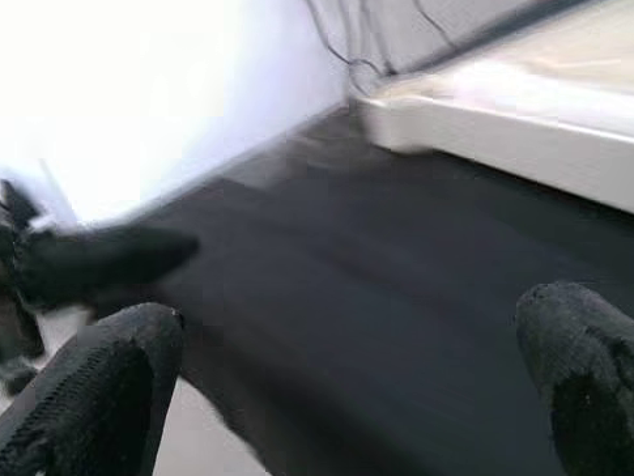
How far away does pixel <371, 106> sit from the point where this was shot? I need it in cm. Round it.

I'd say 34 centimeters.

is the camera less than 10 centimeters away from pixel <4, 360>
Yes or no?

No.

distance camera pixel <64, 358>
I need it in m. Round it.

Looks like 0.07 meters.

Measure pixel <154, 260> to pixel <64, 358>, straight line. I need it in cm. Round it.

That's roughly 20 centimeters.

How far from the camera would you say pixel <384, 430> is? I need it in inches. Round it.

6 inches, roughly.

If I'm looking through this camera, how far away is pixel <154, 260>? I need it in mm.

It's 266 millimeters away.

